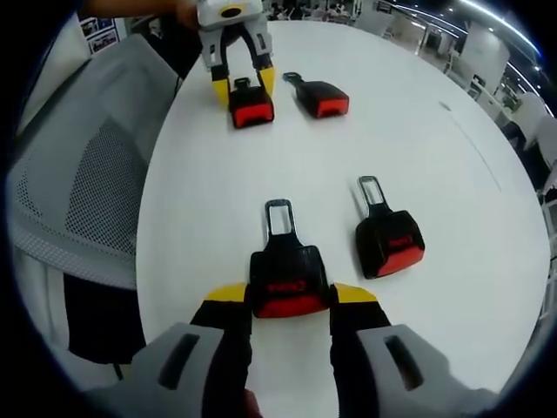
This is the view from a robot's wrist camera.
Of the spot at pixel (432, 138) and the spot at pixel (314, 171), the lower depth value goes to the spot at pixel (314, 171).
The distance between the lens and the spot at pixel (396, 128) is 23 centimetres.
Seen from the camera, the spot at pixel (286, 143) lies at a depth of 20 centimetres.
